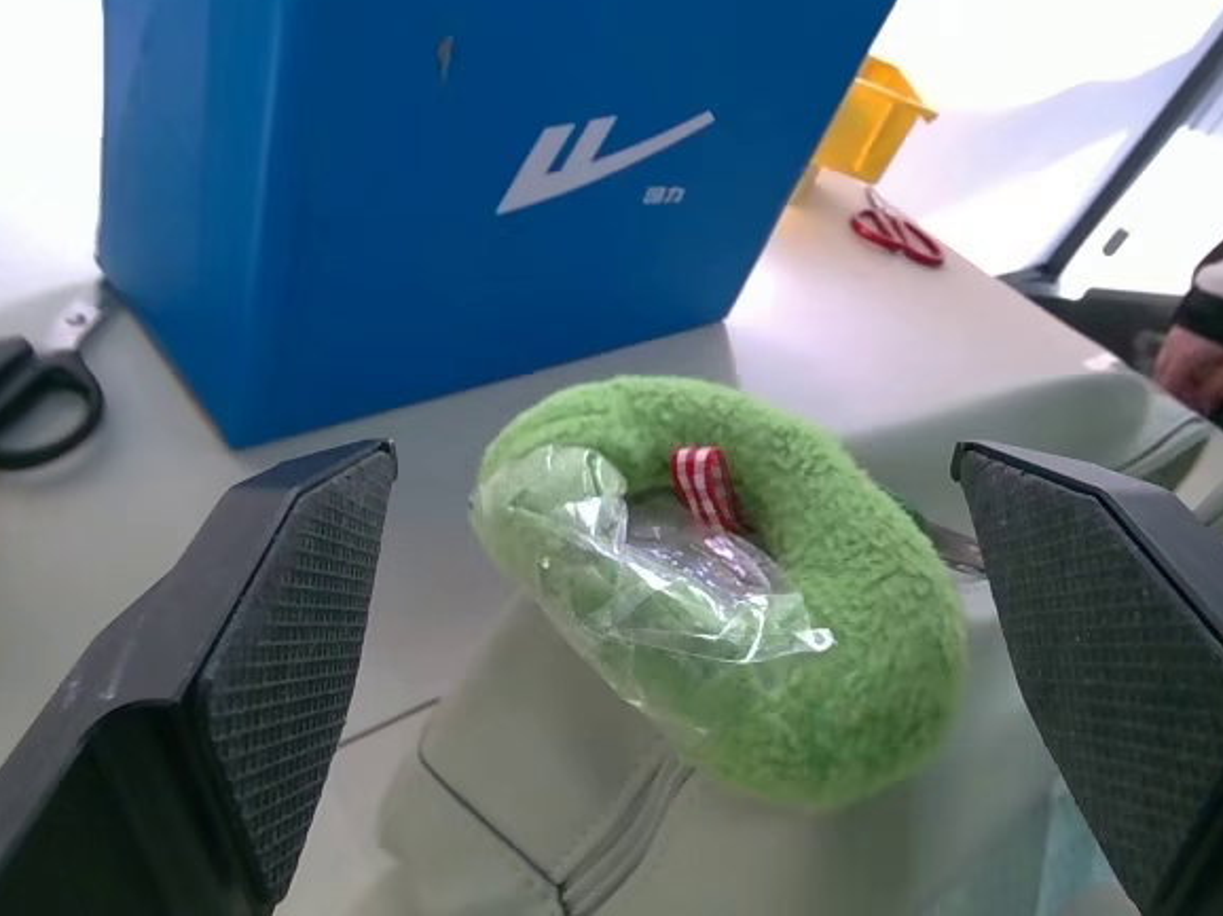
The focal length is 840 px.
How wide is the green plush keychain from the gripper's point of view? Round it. 2 inches
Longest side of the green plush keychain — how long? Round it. 3 inches
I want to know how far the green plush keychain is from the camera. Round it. 4 inches
